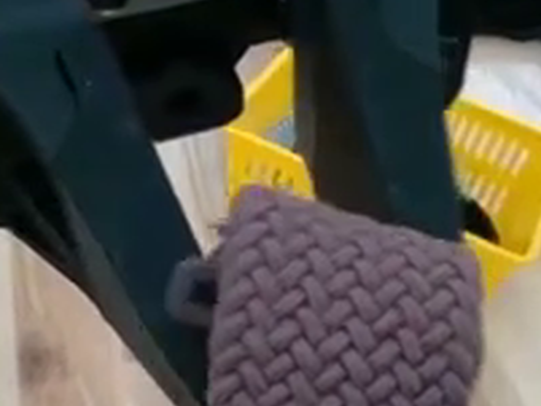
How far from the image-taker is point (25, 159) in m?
0.129

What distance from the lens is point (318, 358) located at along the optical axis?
82mm

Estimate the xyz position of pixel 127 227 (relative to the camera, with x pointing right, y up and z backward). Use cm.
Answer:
(-1.5, -0.3, -9.3)

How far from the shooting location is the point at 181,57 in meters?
0.158

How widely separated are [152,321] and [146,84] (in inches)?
3.08

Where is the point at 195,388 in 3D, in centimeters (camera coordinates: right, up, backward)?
(-0.8, -1.9, -9.0)

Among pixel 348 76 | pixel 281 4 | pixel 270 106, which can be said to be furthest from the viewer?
pixel 270 106

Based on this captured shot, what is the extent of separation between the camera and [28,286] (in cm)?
37.5

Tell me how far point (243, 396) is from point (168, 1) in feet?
0.256

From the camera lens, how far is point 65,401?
1.092 ft

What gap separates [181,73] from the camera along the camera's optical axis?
16.1 centimetres

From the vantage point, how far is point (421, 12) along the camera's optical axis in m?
0.109

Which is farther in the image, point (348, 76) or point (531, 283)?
point (531, 283)

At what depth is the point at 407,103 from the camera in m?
0.103

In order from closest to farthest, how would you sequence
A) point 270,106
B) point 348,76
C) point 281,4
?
point 348,76
point 281,4
point 270,106

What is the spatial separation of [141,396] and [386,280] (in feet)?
0.898

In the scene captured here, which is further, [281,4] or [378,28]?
[281,4]

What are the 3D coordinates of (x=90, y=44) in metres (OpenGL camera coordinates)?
(-0.021, 0.018, -0.105)

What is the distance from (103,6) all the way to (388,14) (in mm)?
50

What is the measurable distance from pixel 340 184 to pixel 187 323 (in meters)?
0.031

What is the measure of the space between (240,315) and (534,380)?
0.348m

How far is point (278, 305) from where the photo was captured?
0.275 ft

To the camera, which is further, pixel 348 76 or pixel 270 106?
pixel 270 106
